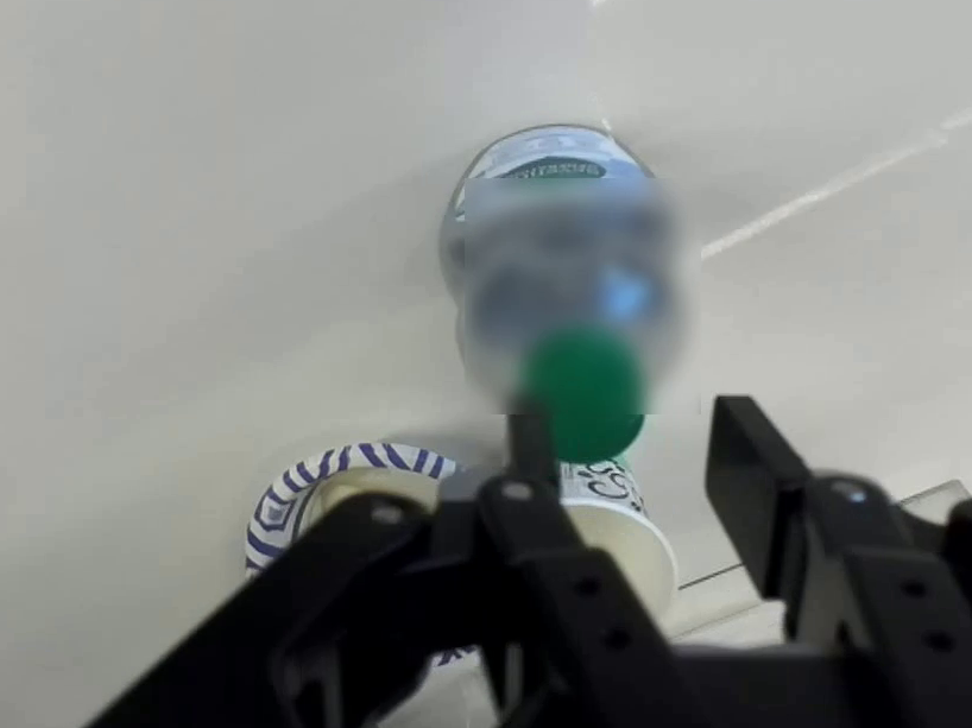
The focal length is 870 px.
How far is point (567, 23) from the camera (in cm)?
37.3
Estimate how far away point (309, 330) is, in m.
0.440
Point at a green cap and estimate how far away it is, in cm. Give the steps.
Position in the image: (582, 375)
Edges: (556, 332), (620, 452)
Span in the image = sqrt((620 - 556)^2 + (452 - 332)^2) = 136 px
Actual span ≈ 3.3 cm
Depth = focal length * actual span / span in the image = 870 * 3.3 / 136 = 21.1 cm
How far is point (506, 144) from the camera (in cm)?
38.0
